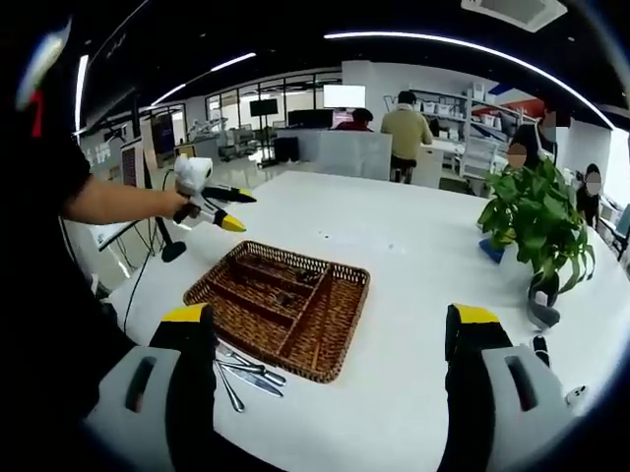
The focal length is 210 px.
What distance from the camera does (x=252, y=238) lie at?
2.119 ft

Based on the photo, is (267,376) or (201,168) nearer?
(267,376)

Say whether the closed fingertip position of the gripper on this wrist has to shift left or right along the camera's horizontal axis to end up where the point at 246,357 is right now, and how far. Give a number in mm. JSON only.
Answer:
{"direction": "left", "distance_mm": 158}

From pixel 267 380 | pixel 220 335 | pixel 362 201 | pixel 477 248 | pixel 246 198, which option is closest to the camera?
pixel 267 380

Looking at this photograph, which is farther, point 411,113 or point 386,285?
point 411,113

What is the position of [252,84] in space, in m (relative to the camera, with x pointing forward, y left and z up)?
(4.966, 2.185, 4.009)

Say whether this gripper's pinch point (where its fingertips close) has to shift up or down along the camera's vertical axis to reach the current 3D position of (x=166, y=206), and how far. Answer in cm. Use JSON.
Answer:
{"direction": "up", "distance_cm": 8.3}

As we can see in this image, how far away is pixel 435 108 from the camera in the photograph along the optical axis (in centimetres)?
385.8

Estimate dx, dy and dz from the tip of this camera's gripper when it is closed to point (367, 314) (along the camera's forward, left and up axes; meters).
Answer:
(0.278, -0.078, -0.149)

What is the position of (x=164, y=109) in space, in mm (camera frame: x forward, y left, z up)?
(4292, 4969, 3368)

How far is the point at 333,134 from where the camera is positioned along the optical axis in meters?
1.223

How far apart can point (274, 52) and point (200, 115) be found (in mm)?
3461

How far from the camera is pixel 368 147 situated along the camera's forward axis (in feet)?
3.845

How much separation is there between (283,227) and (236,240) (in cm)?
16.8

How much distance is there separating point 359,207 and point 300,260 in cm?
40.9

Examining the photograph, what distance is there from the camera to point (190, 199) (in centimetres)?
37.4

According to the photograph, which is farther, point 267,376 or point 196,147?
point 196,147

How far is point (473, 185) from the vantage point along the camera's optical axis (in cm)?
219.8

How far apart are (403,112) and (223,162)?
187.60 inches

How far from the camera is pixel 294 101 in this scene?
5.169m

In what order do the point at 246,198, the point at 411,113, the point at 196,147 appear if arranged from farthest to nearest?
1. the point at 196,147
2. the point at 411,113
3. the point at 246,198

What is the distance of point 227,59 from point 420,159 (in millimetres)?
4548

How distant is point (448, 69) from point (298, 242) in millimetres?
5593

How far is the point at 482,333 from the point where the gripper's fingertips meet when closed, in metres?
0.088

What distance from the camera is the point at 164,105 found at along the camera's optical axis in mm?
4238

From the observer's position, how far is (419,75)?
378.2 cm

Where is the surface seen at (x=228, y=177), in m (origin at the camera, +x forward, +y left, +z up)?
(3.811, 1.953, 0.830)
